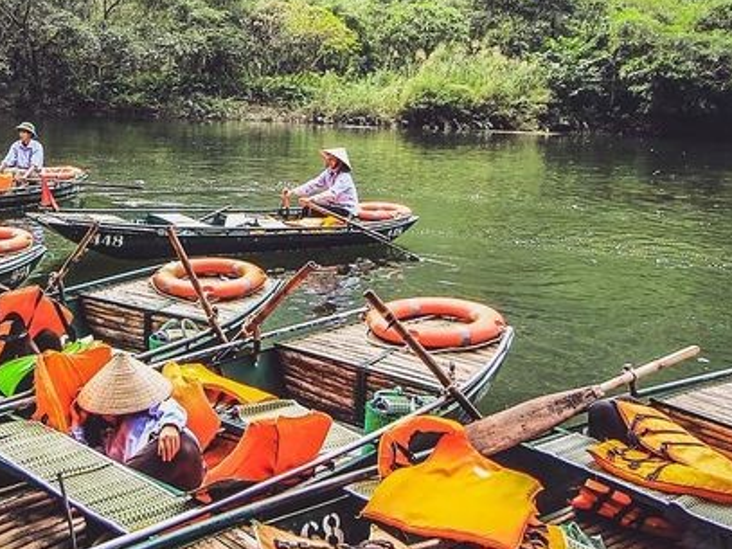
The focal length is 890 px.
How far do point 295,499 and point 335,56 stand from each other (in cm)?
4368

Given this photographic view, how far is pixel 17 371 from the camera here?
264 inches

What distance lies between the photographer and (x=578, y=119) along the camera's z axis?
4271cm

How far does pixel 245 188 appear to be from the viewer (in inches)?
893

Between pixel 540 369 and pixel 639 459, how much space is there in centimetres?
522

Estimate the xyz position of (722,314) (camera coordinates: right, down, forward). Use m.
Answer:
(5.16, 0.51, 14.51)

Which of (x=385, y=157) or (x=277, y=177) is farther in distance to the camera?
(x=385, y=157)

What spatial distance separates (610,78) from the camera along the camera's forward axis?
41.4 m

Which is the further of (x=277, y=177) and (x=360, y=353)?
(x=277, y=177)

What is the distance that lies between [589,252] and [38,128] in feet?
80.4

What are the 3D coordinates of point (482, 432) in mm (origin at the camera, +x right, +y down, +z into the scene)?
(661, 937, 5714)

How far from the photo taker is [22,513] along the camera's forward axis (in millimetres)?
5112

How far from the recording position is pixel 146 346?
8.79 m

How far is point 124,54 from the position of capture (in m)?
37.8

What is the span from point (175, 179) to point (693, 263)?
1302 centimetres

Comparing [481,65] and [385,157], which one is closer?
[385,157]

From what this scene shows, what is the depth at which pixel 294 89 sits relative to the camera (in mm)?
43943

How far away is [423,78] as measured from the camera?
1638 inches

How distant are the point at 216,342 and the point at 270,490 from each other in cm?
276

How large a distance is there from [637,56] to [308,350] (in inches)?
1415

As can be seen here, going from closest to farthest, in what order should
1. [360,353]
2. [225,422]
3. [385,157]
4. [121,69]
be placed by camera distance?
[225,422], [360,353], [385,157], [121,69]

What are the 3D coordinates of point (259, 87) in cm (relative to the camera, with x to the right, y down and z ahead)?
(-544, -946, 4373)

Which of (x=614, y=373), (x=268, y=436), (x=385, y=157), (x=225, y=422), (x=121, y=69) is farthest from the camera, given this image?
(x=121, y=69)
